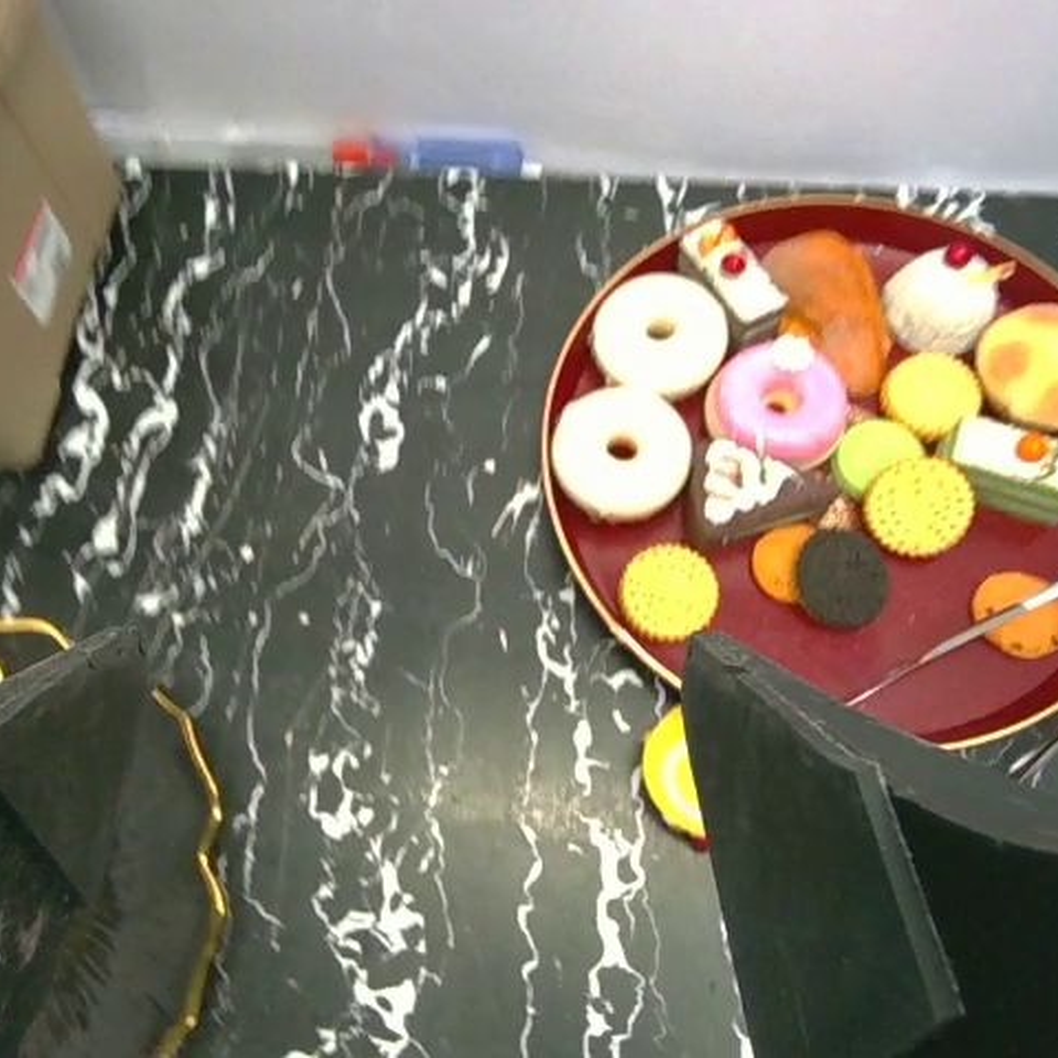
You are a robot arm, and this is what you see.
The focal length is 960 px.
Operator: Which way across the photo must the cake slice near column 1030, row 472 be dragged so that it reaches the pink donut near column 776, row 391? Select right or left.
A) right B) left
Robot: B
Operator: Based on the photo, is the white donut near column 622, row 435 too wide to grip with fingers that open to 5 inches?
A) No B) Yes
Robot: A
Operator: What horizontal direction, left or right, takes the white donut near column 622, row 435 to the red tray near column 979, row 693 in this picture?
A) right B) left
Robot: A
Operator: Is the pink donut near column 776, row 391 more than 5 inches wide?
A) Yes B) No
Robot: B
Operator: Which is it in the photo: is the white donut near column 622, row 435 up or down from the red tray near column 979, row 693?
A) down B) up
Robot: B
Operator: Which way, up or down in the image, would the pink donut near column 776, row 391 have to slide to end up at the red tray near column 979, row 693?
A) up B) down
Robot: B
